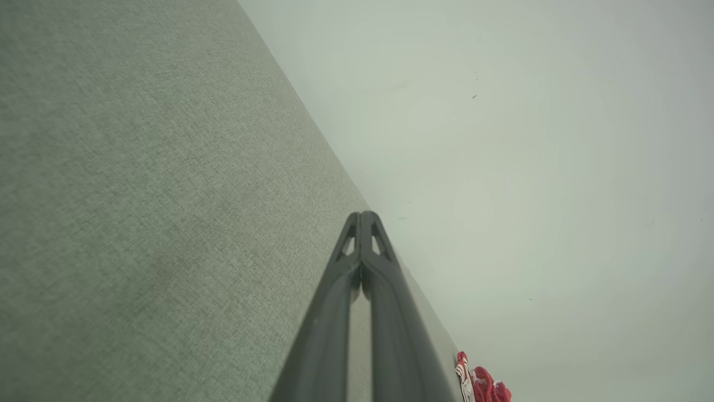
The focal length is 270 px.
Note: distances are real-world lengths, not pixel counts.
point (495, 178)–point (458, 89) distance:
0.214 meters
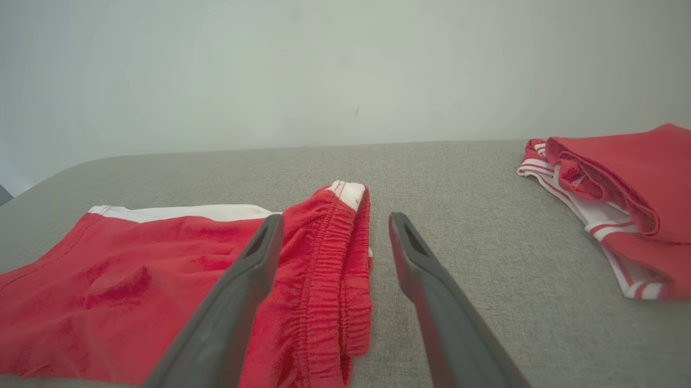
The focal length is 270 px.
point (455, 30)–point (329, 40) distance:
0.204 meters
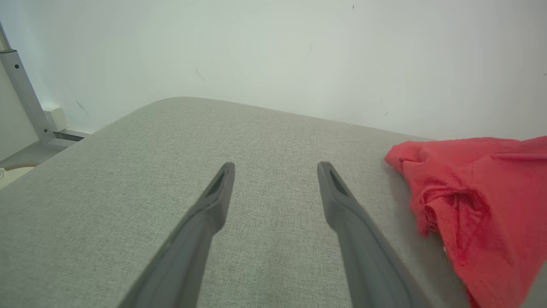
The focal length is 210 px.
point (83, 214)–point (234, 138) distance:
0.207 meters
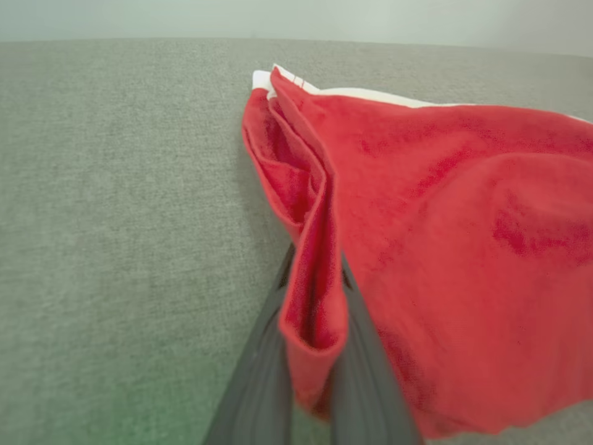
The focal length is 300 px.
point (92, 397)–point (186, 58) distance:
0.197 meters
